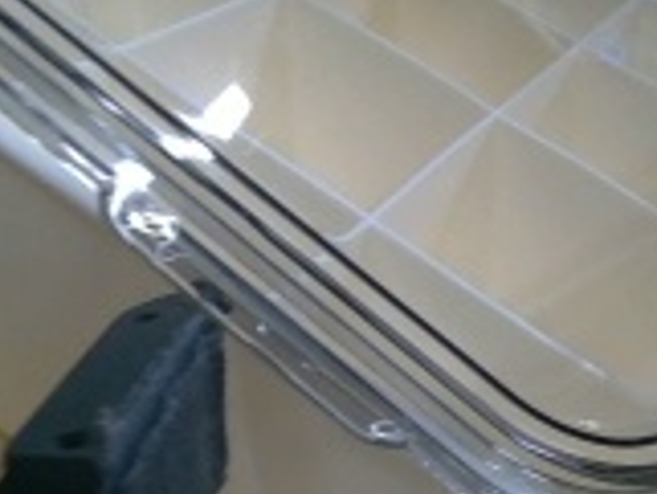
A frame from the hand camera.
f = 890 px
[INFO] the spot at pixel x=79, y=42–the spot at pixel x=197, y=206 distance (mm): 26
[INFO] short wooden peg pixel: not in frame
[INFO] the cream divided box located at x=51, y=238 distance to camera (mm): 116
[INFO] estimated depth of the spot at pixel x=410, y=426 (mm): 87
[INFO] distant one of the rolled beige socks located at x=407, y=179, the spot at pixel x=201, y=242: not in frame
